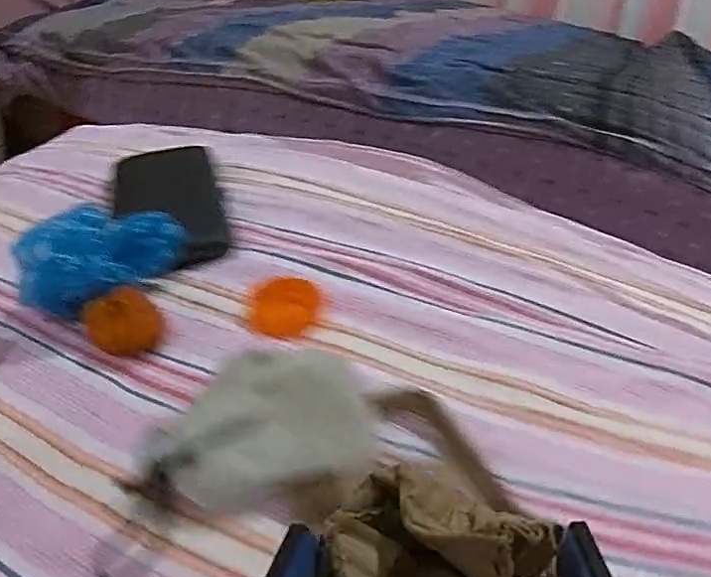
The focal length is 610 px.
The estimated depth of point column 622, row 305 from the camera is 34.3 centimetres.
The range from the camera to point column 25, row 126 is 132.9 centimetres.
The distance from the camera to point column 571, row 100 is 84.7 centimetres.
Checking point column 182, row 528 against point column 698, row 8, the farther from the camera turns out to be point column 698, row 8.
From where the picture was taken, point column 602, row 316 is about 33.0 centimetres away.
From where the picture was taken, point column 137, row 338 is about 27.8 centimetres away.
